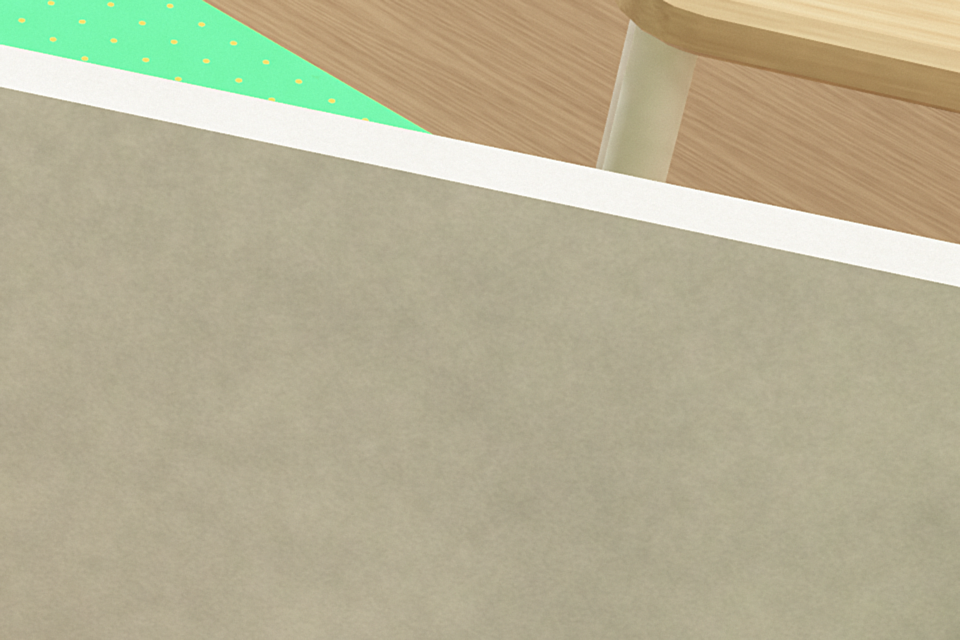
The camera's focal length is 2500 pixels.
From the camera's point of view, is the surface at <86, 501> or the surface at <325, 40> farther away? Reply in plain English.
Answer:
Probably the surface at <325, 40>.
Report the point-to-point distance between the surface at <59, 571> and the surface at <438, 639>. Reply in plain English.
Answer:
Best guess: 5cm.
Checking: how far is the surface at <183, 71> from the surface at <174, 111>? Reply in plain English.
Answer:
They're about 36cm apart.
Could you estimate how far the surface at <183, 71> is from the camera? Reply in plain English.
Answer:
Its depth is about 65cm.
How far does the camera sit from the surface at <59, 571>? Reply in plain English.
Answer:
That's 34cm.
